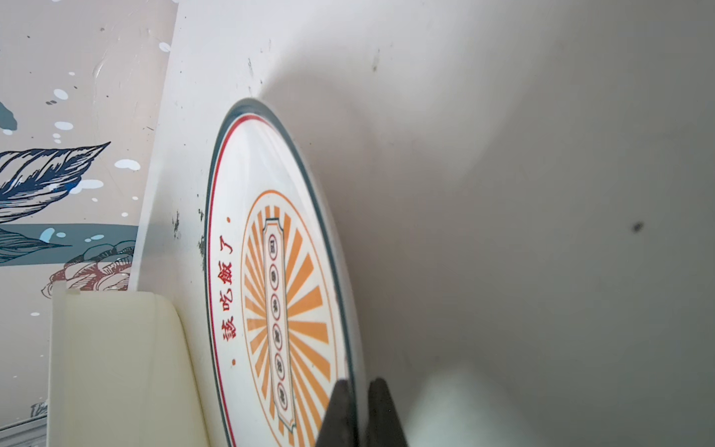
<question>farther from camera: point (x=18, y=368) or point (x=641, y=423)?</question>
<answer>point (x=18, y=368)</answer>
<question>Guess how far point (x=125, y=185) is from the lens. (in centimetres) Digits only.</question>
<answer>46.0</answer>
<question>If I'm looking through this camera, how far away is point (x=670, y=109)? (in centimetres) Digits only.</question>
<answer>6.1</answer>
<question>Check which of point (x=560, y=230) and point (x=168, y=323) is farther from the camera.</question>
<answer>point (x=168, y=323)</answer>
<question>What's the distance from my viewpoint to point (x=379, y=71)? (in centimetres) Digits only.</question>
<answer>11.6</answer>
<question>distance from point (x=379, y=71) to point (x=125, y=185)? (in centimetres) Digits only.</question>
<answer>47.3</answer>
